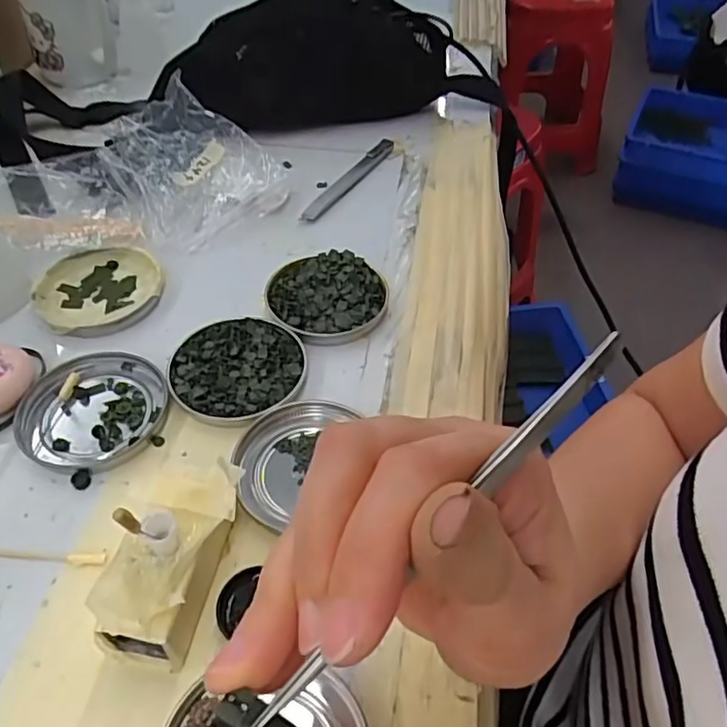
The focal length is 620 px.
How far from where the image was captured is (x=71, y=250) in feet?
1.379

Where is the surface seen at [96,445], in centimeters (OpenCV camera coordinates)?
(-14.4, 4.4, 33.2)

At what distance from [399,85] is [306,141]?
0.134m

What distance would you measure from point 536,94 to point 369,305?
2.099 m

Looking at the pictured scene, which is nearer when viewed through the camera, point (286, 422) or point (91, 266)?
point (286, 422)

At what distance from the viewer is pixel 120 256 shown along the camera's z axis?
1.416 ft

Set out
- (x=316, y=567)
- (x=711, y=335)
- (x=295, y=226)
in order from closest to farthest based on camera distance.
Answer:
(x=316, y=567) → (x=711, y=335) → (x=295, y=226)

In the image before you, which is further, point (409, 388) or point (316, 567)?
point (409, 388)

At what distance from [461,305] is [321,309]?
0.091m

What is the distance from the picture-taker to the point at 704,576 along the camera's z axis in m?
0.215

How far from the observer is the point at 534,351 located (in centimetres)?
127.3

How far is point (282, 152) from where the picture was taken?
1.777ft

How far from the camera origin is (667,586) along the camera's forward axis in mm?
227

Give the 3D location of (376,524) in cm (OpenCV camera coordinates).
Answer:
(0.3, 3.5, 13.4)

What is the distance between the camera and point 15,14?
0.578m

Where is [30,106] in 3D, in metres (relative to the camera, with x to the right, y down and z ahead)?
(-0.297, -0.229, 0.553)

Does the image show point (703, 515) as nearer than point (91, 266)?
Yes

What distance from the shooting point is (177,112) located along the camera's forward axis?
1.639 ft

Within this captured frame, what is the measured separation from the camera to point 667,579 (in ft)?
0.748

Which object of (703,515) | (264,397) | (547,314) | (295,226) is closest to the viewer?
(703,515)

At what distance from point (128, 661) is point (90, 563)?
0.052 meters

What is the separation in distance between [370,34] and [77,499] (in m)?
0.451

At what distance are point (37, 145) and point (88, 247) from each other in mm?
141
